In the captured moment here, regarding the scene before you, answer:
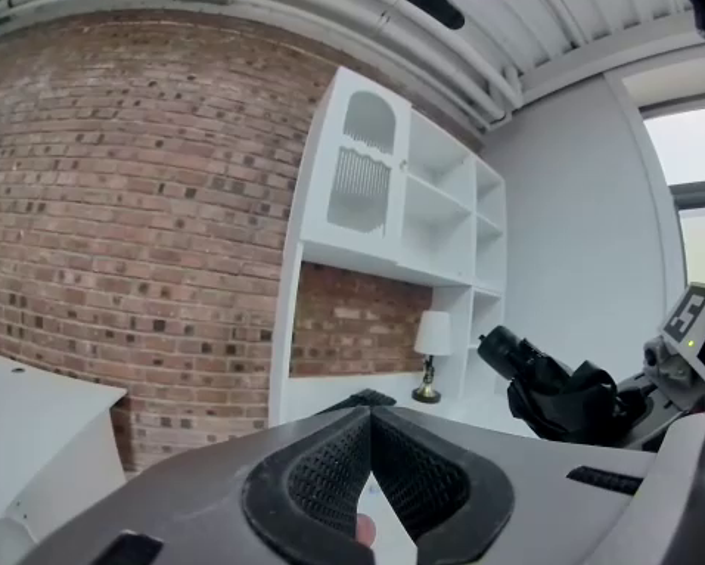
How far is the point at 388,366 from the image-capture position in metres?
1.011

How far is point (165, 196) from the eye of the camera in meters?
0.646

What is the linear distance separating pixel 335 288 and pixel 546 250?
1161 millimetres

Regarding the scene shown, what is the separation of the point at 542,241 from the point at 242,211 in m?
1.487

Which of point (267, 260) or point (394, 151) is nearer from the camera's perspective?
point (394, 151)

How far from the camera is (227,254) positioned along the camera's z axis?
742mm

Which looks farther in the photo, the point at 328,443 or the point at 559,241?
the point at 559,241

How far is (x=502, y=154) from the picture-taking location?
1.310m

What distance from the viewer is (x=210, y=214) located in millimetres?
718

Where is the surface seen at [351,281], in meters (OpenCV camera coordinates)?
(-0.003, -0.007, 0.947)

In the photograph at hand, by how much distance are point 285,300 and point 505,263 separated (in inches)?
41.20

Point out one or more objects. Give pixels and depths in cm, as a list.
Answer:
- umbrella (564, 396): 12.0 cm

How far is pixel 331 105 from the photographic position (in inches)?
23.13

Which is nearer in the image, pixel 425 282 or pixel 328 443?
pixel 328 443

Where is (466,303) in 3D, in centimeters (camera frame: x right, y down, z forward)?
(47.8, 8.3, 86.3)

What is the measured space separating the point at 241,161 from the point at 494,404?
1.452 meters

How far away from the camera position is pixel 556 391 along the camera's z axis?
0.127 metres

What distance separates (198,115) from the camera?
68.5 centimetres
